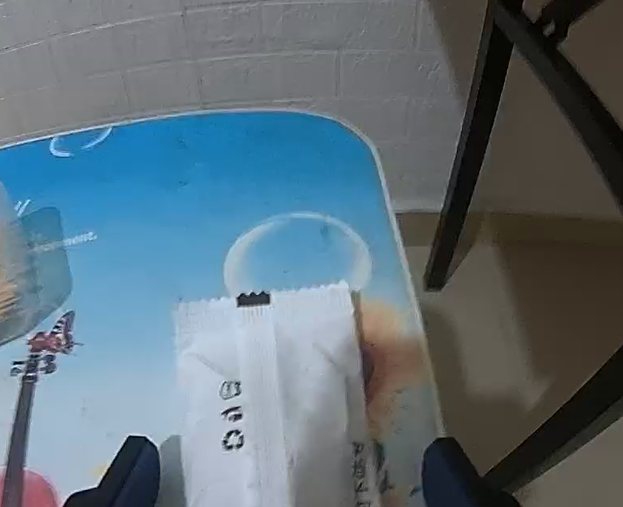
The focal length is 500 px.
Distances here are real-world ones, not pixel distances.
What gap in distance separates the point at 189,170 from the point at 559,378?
2.441 feet

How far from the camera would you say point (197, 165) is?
0.188 m

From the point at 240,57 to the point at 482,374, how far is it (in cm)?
59.1

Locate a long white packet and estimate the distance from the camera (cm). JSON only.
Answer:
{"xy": [287, 487], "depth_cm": 9.8}

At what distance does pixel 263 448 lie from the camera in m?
0.103

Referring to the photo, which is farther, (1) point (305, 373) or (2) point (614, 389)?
(2) point (614, 389)

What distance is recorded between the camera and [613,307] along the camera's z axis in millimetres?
795

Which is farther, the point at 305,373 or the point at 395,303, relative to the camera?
the point at 395,303

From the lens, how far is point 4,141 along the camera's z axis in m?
0.662

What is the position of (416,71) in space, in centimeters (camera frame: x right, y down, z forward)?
(13.8, -24.1, 60.7)

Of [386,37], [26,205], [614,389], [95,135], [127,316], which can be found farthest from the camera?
[386,37]

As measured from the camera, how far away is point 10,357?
130mm

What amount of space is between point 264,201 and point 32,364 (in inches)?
3.74

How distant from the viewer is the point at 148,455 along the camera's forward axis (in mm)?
98

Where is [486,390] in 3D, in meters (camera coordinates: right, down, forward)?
(0.280, 0.210, 0.719)

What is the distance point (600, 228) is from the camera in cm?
81.0

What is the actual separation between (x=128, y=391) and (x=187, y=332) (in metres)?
0.024

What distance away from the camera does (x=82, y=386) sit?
0.124 m
